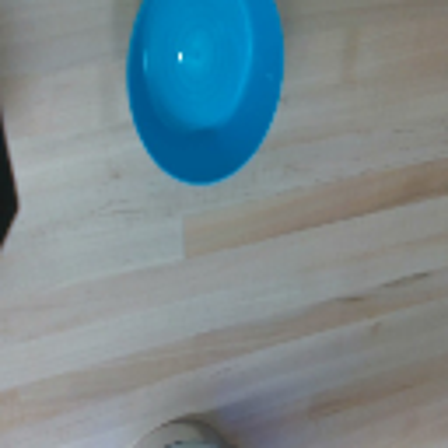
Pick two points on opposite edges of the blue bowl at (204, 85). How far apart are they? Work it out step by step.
True size ≈ 11.0 cm
Edges: (127, 92), (278, 92)
Size in pixels = 278 − 127 = 151 px
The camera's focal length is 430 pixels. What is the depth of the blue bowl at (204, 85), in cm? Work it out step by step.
Depth = focal length × true size / size in pixels = 430 × 11.0 / 151 = 31.3 cm
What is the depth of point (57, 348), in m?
0.378
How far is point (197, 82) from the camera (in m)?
0.332
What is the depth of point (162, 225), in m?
0.363
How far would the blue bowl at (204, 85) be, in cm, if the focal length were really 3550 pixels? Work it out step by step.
Depth = focal length × true size / size in pixels = 3550 × 11.0 / 151 = 258.6 cm
